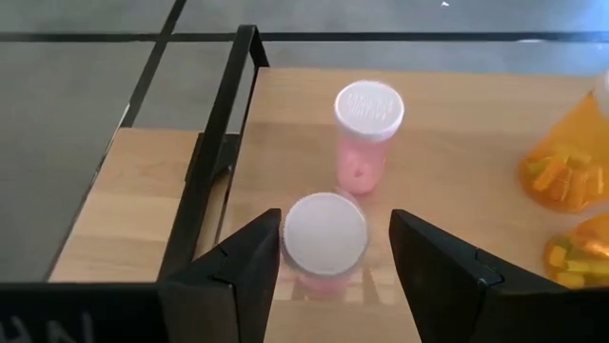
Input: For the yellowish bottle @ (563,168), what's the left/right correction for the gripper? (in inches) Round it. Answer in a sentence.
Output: The lateral offset of the yellowish bottle @ (563,168) from the gripper fingertips is 5 inches to the right.
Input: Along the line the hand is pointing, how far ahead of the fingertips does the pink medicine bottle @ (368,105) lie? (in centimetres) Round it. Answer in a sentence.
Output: The gripper's remaining advance to be level with the pink medicine bottle @ (368,105) is 3 centimetres.
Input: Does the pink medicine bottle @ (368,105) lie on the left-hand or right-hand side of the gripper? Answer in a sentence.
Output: To bring the tool in line with the pink medicine bottle @ (368,105), nudge it right.
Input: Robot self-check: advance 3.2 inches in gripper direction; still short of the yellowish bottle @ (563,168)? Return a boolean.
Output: false
